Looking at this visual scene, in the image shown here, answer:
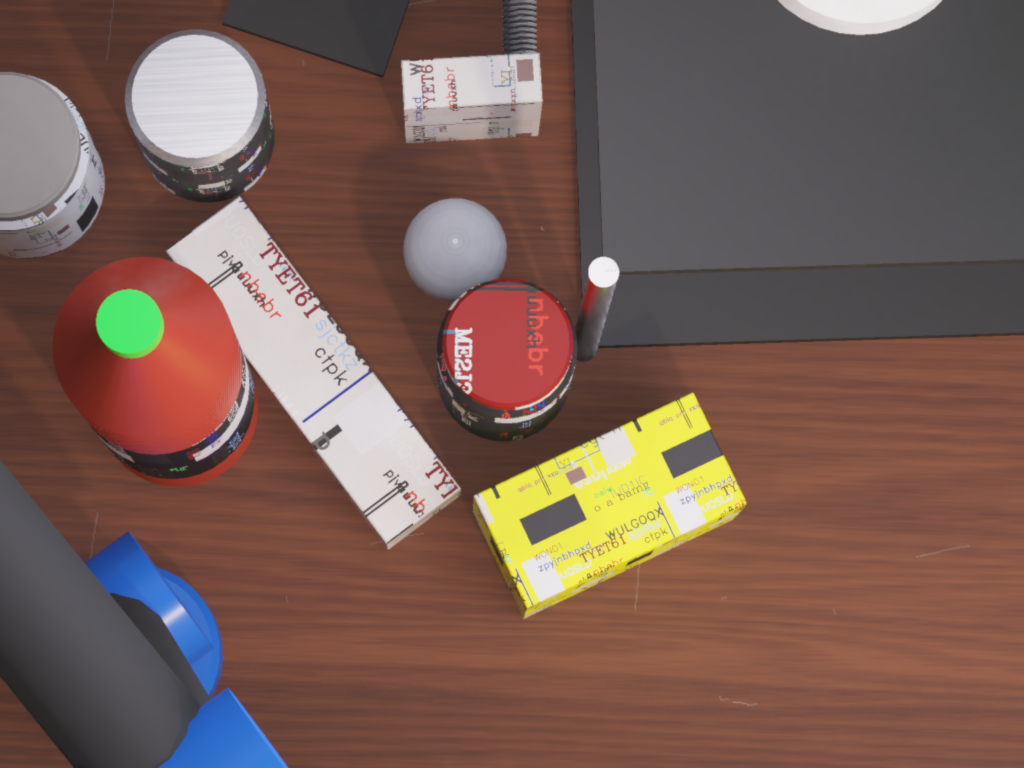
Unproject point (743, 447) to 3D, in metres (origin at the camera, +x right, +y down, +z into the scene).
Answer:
(0.128, 0.035, 1.965)

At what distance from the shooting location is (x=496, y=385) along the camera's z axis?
6.021 feet

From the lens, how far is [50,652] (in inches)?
56.99

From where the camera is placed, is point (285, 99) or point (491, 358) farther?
point (285, 99)

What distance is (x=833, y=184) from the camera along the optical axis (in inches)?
67.95

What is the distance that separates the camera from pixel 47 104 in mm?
1868

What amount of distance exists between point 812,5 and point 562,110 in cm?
30.1

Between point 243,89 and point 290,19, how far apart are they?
4.84 inches

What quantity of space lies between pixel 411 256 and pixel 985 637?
0.377 metres

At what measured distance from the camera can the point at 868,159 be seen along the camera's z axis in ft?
5.669

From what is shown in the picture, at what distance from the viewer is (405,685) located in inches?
76.55

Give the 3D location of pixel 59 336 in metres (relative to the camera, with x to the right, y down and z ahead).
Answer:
(-0.219, -0.023, 1.725)

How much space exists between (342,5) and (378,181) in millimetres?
101

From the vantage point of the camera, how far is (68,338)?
1714mm

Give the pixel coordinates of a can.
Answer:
[200, 115]

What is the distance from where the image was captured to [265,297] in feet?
6.348

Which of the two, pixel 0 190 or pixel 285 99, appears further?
pixel 285 99
